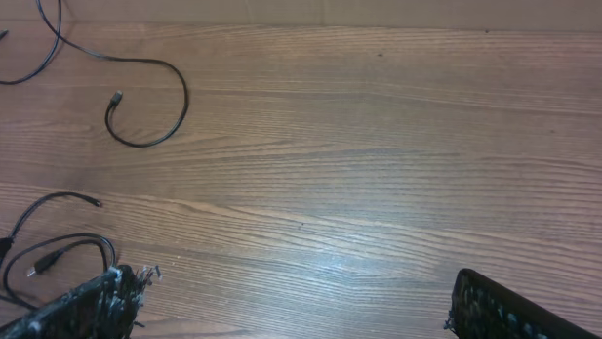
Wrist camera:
The picture puts point <199, 233> at a depth of 0.47 meters.
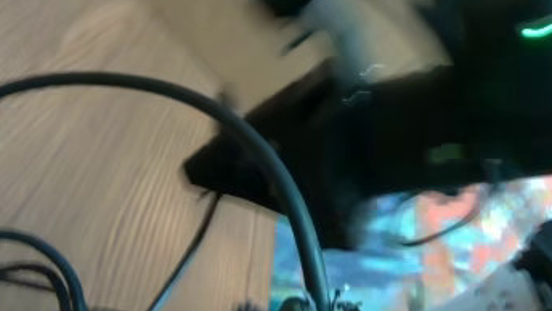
The picture puts point <182, 106> at a depth of 0.82 meters.
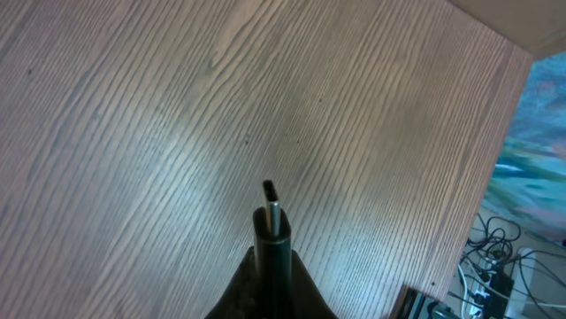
The picture puts point <144, 78> at a depth of 0.35 meters.
